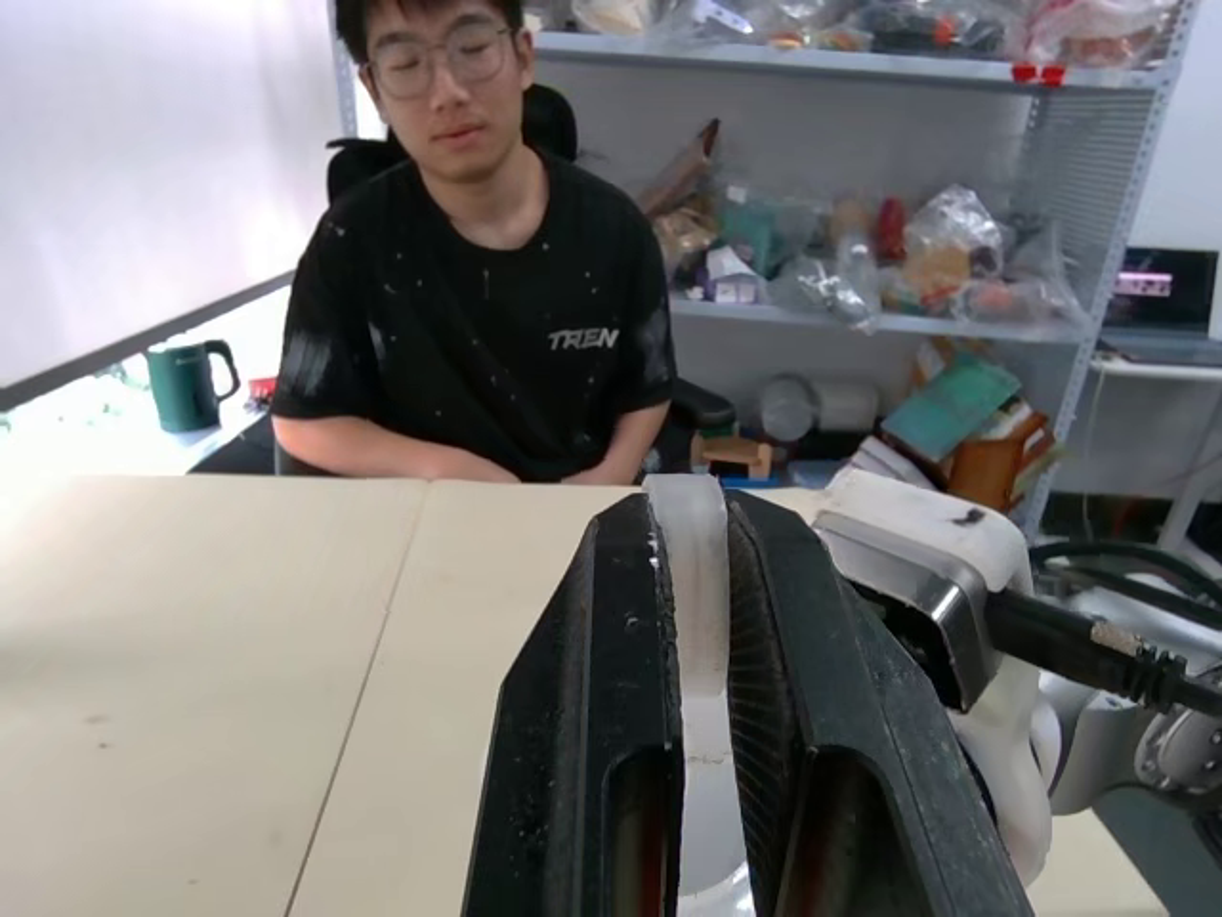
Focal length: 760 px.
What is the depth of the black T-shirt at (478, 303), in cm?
88.4
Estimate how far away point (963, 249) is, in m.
1.50
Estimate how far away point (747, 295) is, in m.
1.55
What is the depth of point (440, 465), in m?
0.87
